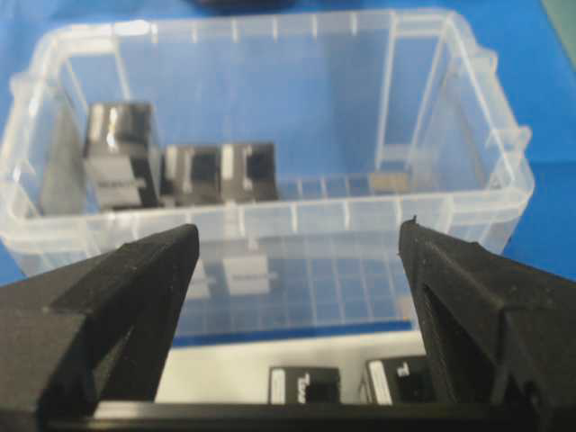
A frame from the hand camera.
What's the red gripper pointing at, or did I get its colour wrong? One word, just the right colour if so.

Black

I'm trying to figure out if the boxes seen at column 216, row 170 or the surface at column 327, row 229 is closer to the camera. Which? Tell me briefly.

The nearer one is the surface at column 327, row 229.

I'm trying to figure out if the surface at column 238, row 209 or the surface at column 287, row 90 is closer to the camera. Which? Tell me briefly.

The surface at column 238, row 209.

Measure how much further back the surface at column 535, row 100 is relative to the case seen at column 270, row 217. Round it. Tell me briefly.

I'd say 27 cm.

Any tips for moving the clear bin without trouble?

Grip it by the rim and keep it level so the items inside don't slide around.

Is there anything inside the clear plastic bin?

Yes, there are some dark boxy items in it.

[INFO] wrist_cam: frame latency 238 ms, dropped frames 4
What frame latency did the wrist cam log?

The wrist cam logged a frame latency of 238 ms.

